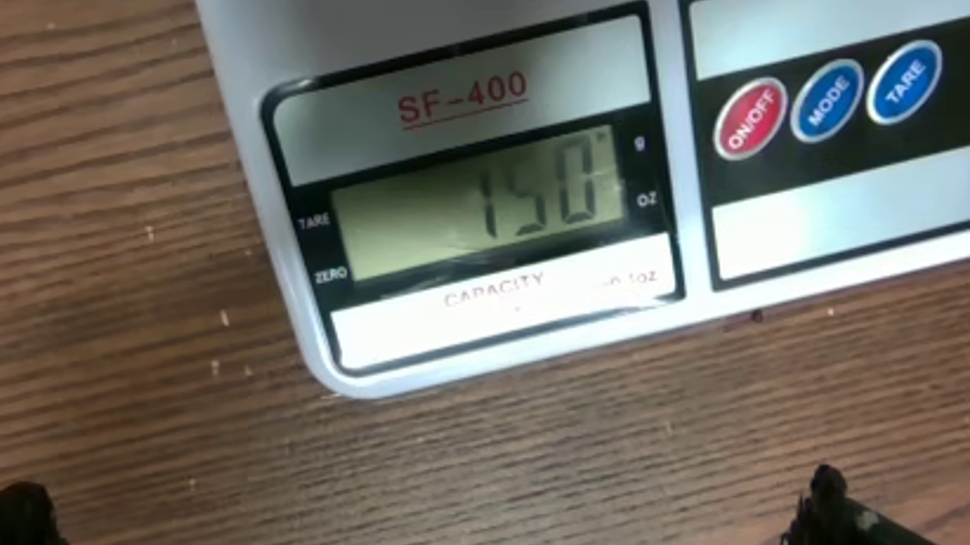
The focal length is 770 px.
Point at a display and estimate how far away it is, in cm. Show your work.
Pixel: (522, 194)
Opposite edges: (343, 237), (616, 172)
Apparent size = √((616 - 343)² + (237 - 172)²) = 281 px
Real size ≈ 5.1 cm
Distance from the camera = focal length × real size / apparent size = 770 × 5.1 / 281 = 14.0 cm
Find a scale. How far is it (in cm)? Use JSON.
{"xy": [612, 126], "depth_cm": 13.7}
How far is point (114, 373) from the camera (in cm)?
16.1
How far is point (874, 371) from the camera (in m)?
0.17
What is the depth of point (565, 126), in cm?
13.6
